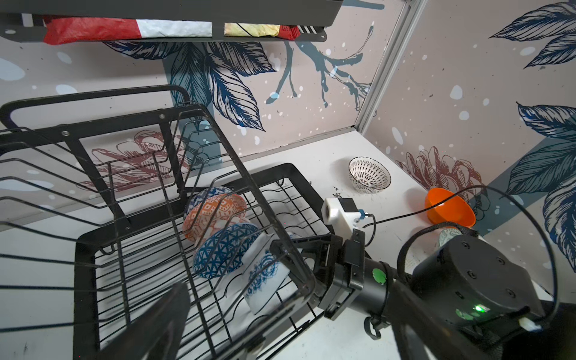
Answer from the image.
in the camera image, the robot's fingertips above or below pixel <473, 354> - above
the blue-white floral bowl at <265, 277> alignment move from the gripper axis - 2.4 centimetres left, 12.2 centimetres down
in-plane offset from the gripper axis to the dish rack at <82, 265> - 30.6 centimetres left, 16.2 centimetres down
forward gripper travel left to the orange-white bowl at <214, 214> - 20.9 centimetres
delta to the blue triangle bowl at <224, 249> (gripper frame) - 9.4 centimetres left, 14.8 centimetres down, 17.2 centimetres forward
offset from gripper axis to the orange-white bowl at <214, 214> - 11.4 centimetres left, 11.4 centimetres down
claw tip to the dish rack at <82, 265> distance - 38.1 centimetres
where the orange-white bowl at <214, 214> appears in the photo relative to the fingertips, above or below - above
